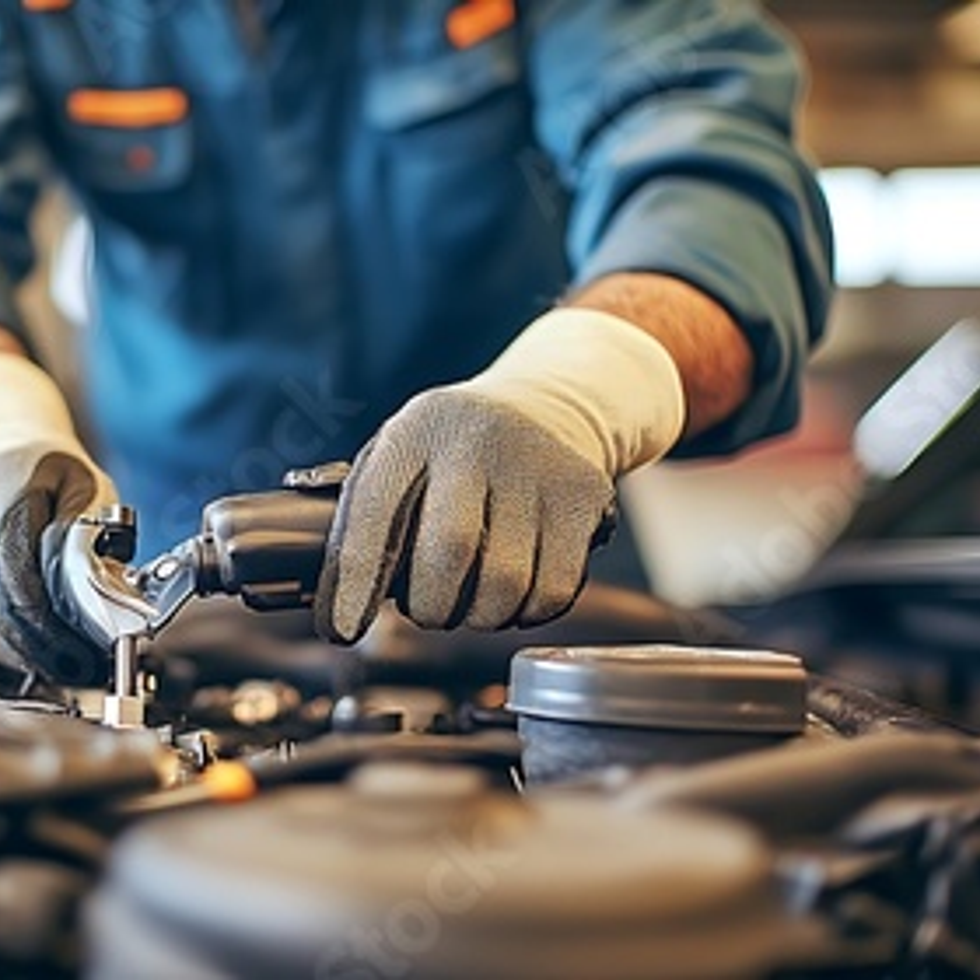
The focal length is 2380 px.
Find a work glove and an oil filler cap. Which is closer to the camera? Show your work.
Work glove: pixel (498, 481), depth ≈ 95.0 cm
Oil filler cap: pixel (659, 687), depth ≈ 77.1 cm
Depths: 77.1 < 95.0
Closer to the camera: oil filler cap
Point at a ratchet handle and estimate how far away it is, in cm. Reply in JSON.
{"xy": [281, 540], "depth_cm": 90.0}
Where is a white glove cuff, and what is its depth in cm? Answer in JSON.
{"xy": [593, 386], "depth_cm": 104.2}
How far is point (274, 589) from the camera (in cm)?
90.8
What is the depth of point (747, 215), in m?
1.175
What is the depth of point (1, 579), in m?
1.008
